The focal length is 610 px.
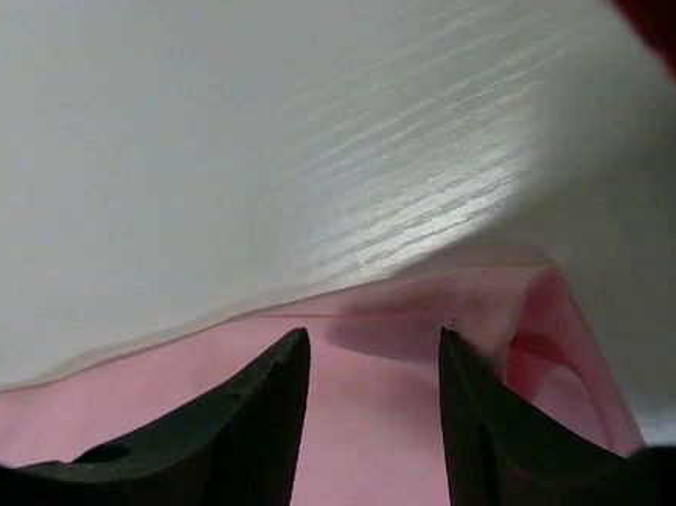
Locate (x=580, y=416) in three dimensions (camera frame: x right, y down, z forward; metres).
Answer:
(0.056, 0.038, 0.136)

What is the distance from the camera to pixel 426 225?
14.7cm

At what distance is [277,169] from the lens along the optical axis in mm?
168

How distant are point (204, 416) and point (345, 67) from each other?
0.092 meters

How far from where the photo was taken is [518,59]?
0.414ft

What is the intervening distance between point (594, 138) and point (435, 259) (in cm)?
4.6

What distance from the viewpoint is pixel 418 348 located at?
0.508 ft

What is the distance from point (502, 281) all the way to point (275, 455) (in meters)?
0.063

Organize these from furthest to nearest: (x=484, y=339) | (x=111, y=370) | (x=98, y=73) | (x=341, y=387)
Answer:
1. (x=111, y=370)
2. (x=98, y=73)
3. (x=341, y=387)
4. (x=484, y=339)

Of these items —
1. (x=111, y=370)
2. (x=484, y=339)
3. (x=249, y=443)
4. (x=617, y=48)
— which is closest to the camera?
(x=249, y=443)

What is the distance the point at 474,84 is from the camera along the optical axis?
0.435 feet

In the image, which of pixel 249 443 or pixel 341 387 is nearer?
pixel 249 443

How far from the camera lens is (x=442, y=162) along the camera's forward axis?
14.2 cm

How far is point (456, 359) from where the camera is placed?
12.0 centimetres

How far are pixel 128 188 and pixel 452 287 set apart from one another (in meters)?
0.114

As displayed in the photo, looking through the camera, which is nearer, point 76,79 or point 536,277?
point 536,277

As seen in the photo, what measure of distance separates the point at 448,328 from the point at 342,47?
73mm

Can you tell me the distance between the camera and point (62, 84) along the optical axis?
0.673ft

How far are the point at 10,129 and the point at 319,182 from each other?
0.131 m

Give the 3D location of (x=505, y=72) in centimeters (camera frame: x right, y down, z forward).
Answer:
(3.6, -3.9, 12.8)

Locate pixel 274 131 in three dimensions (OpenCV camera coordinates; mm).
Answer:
(-17, -32, 165)

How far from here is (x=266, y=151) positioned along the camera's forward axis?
0.168m

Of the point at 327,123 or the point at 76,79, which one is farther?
the point at 76,79
